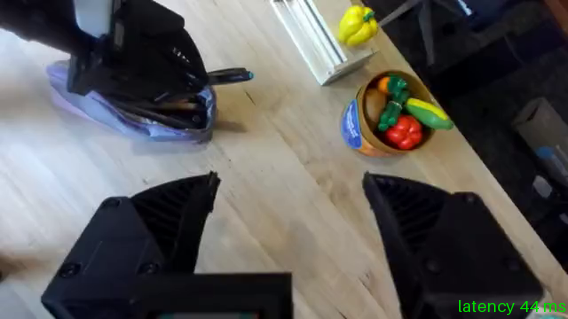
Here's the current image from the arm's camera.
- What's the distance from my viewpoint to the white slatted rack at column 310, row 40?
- 58.3 cm
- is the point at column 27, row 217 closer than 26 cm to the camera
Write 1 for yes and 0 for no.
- 0
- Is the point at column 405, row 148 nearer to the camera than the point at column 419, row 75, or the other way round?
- the point at column 405, row 148
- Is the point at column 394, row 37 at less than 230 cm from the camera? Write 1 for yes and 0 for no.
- 1
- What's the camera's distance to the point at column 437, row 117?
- 49.6 cm
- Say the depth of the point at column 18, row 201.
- 43.2 cm
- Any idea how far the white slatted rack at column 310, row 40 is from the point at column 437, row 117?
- 25.5 cm
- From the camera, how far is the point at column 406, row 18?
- 172.5 cm
